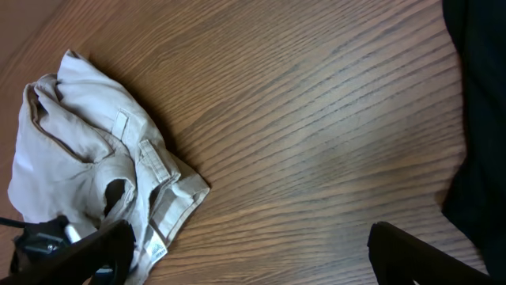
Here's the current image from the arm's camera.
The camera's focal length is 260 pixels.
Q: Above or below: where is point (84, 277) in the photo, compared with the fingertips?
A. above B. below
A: B
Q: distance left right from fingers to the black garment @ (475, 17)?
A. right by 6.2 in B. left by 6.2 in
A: A
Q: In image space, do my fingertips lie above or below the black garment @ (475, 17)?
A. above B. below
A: B
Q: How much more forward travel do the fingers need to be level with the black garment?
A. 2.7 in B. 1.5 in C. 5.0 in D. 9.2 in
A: C
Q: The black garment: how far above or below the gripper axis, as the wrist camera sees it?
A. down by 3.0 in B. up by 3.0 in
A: B
